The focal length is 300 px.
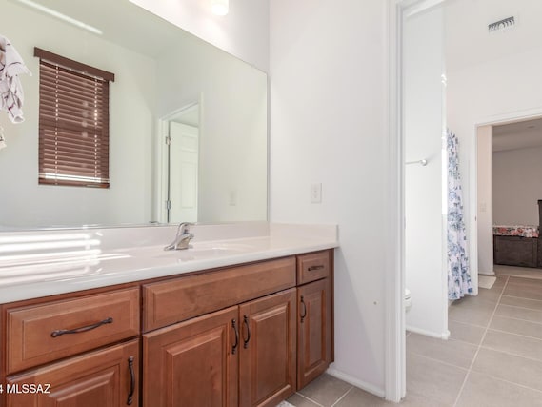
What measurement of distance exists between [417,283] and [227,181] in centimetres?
174

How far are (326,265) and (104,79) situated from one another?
1446 mm

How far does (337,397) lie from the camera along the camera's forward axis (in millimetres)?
1566

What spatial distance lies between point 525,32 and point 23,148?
440cm

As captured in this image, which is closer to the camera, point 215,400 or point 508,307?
point 215,400

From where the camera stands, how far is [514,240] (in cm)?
509

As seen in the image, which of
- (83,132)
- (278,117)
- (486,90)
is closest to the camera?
(83,132)

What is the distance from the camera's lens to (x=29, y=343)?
74cm

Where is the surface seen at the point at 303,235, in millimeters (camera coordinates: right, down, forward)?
(205, 204, 1915)

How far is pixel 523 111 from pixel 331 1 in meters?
2.99

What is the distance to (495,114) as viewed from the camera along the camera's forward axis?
3.61 meters

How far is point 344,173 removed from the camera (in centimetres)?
174

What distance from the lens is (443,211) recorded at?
2.35 metres

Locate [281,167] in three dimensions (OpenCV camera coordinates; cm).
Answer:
(7, -25, 207)

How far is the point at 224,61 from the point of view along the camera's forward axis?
6.24ft

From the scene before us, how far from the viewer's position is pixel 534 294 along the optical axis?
339 cm

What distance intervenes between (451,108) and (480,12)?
123 cm

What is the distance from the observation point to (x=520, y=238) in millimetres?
5037

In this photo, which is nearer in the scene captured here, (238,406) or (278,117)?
(238,406)

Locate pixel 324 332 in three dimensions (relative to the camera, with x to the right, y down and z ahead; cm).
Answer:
(30, 71, 168)

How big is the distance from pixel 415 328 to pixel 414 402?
1.00 m

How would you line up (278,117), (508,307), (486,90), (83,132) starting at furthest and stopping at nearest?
(486,90) > (508,307) > (278,117) > (83,132)

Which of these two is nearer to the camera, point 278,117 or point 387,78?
point 387,78
